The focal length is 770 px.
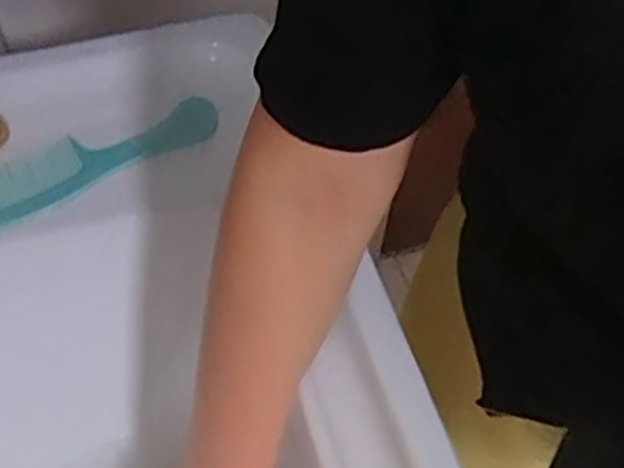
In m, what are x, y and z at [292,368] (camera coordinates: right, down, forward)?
(-0.011, 0.076, 0.436)

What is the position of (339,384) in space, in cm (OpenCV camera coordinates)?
(1.7, 9.1, 46.7)

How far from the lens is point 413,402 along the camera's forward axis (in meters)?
0.453

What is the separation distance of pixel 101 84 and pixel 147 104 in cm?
3.9

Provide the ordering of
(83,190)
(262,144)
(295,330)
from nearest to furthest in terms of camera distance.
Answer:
(262,144), (295,330), (83,190)

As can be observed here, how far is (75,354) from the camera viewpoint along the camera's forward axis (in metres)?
0.584

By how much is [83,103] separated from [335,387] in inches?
11.97

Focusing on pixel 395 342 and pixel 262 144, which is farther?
pixel 395 342

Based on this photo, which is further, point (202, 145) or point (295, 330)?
point (202, 145)

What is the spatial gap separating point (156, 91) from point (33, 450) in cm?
29.0

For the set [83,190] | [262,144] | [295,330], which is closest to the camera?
[262,144]

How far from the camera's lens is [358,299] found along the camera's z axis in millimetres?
473

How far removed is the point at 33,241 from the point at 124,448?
176mm

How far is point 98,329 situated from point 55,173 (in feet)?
0.413

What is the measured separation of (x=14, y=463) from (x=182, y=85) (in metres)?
0.313

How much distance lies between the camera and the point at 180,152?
1.961 feet

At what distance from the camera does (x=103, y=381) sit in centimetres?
59.4

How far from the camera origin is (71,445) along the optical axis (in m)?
0.575

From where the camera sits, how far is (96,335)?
592mm

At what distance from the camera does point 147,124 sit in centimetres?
60.1

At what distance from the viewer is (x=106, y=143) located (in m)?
0.595

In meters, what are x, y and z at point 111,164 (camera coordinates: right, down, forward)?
(-0.156, -0.054, 0.588)
